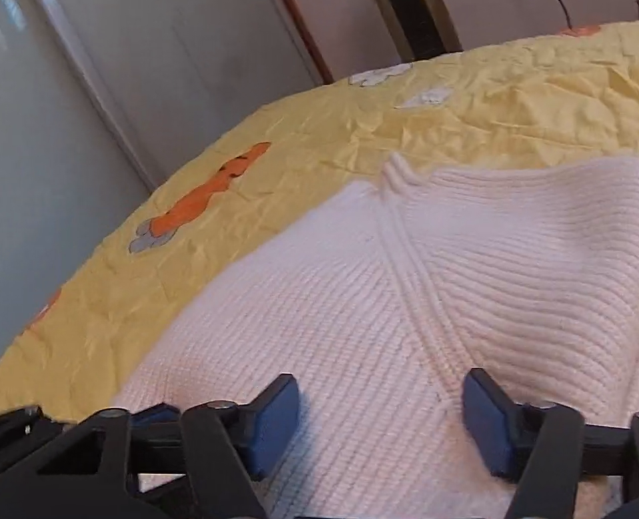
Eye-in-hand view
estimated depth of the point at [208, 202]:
21 in.
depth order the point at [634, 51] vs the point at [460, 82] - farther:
The point at [460, 82].
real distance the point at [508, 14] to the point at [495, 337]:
52 in.
